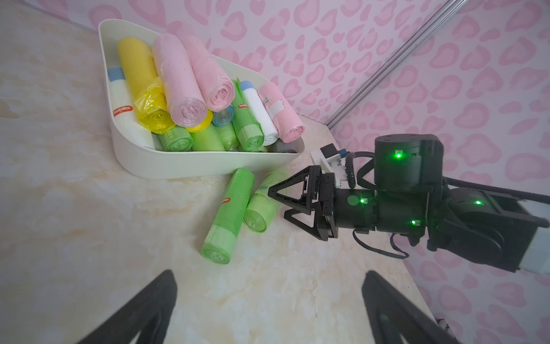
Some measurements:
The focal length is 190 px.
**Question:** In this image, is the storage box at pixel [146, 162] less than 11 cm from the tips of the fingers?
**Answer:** no

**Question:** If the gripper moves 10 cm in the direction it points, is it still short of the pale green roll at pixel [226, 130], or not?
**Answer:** yes

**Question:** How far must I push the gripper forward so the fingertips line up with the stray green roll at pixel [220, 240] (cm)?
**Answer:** I'd say 12.5 cm.

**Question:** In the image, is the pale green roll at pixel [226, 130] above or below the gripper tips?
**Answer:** In the image, the pale green roll at pixel [226, 130] is above the gripper tips.

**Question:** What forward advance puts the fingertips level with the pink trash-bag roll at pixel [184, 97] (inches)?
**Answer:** Still 7.6 in.

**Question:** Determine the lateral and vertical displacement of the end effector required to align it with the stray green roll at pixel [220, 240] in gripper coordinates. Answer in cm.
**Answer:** Shift 6.4 cm to the left and 10.3 cm down.

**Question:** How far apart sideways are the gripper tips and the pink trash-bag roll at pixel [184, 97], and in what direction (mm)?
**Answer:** Probably 107 mm to the left.

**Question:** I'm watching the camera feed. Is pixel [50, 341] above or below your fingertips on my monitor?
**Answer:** In the image, pixel [50, 341] is below the fingertips.

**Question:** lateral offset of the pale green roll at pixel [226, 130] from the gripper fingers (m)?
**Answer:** Maybe 0.081 m to the left.

